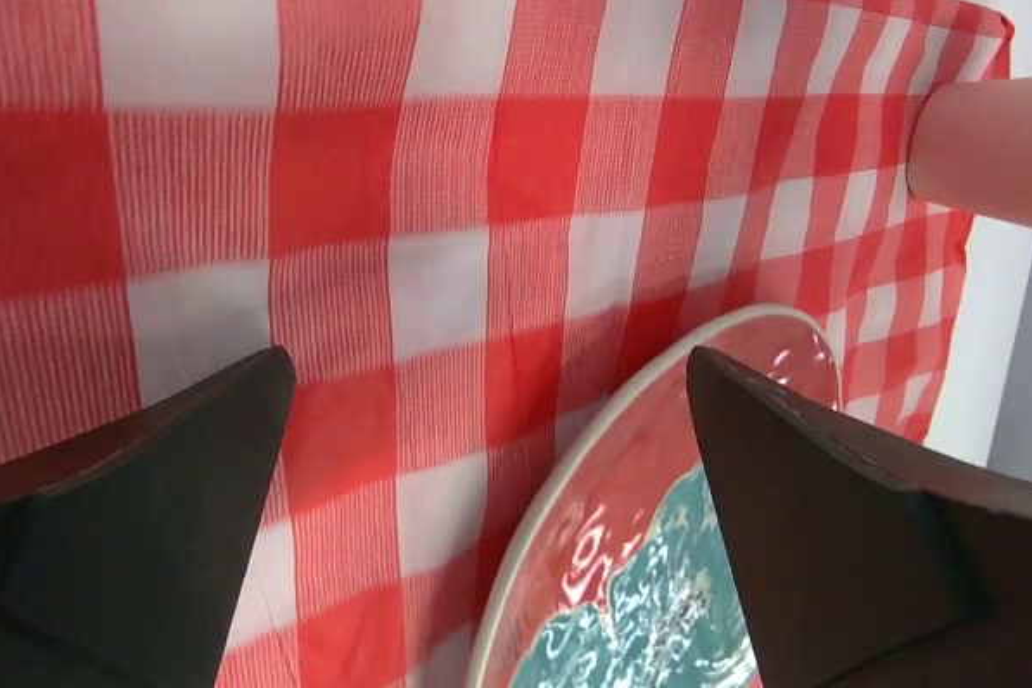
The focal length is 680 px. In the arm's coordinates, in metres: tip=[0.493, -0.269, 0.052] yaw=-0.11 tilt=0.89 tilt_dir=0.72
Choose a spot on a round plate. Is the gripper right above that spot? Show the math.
Round plate: at (614, 588)
Spot straight below the gripper: (411, 342)
Offset right in the picture ≈ 0.083 m
Offset up in the picture ≈ -0.113 m
Picture right, in the arm's axes = (cos(yaw), sin(yaw)) = (cos(-0.11), sin(-0.11)) = (0.994, -0.110)
Picture up, in the arm's axes = (-sin(yaw), cos(yaw)) = (0.110, 0.994)
Move = offset right · picture right + offset up · picture up = 0.083 · (0.994, -0.110) + (-0.113) · (0.110, 0.994) = (0.070, -0.121) m
Goal = tip + move = (0.493, -0.269) + (0.070, -0.121) = (0.563, -0.390) m
Distance to move = √(0.070² + (-0.121)²) = 0.140 m
Lined up (within 0.02 m)? 0.140 ≥ 0.02, so no
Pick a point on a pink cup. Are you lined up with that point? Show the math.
Pink cup: at (975, 159)
Spot straight below the gripper: (411, 342)
Offset right in the picture ≈ 0.305 m
Offset up in the picture ≈ 0.031 m
Picture right, in the arm's axes = (cos(yaw), sin(yaw)) = (cos(-0.11), sin(-0.11)) = (0.994, -0.110)
Picture up, in the arm's axes = (-sin(yaw), cos(yaw)) = (0.110, 0.994)
Move = offset right · picture right + offset up · picture up = 0.305 · (0.994, -0.110) + 0.031 · (0.110, 0.994) = (0.307, -0.003) m
Goal = tip + move = (0.493, -0.269) + (0.307, -0.003) = (0.800, -0.272) m
Distance to move = √(0.307² + (-0.003)²) = 0.307 m
Lined up (within 0.02 m)? 0.307 ≥ 0.02, so no
